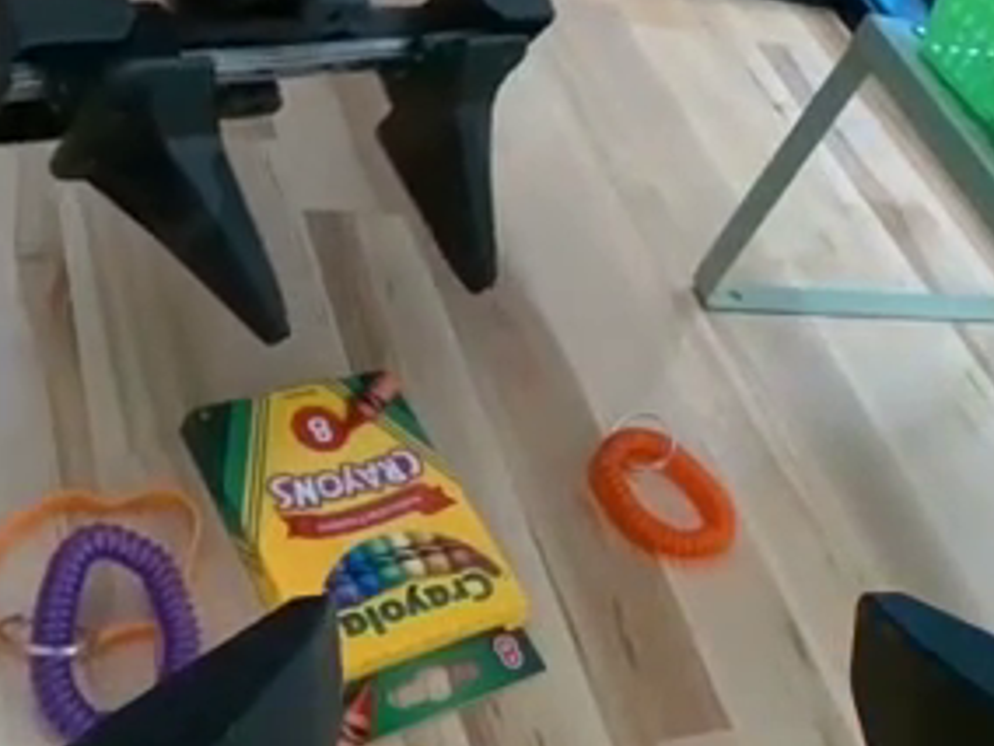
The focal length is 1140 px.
Which is larger in real life: the yellow-and-green crayon box at pixel column 337, row 495 or the orange coil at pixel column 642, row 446?

The yellow-and-green crayon box.

What is the camera-frame offset (left/right, up/down, forward/back) of the yellow-and-green crayon box at pixel column 337, row 495 relative to the orange coil at pixel column 642, row 446? A rough figure will do.

Left by 10 centimetres, down by 1 centimetre and back by 7 centimetres.

